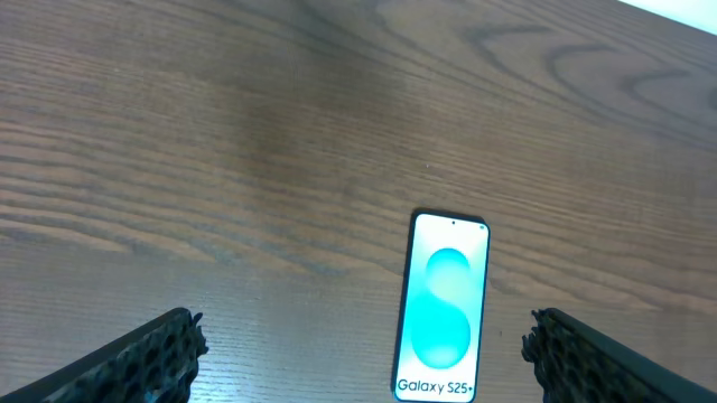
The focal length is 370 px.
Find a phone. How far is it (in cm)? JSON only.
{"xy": [437, 356], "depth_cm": 30.4}
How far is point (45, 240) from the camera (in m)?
0.250
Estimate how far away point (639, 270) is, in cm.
38.1
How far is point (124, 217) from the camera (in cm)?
26.4
